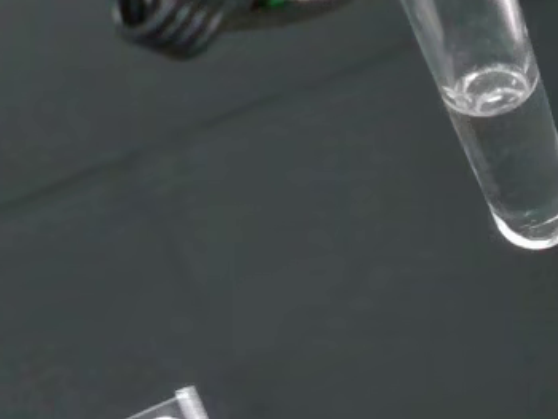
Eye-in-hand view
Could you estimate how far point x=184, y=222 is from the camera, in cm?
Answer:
51.7 centimetres.
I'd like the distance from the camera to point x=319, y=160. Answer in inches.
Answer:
21.1 inches.
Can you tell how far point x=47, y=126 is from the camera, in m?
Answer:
0.581 metres.
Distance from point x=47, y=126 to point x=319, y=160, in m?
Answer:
0.170 metres.
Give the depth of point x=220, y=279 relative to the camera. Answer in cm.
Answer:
48.9 centimetres.
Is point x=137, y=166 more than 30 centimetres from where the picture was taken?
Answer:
Yes.
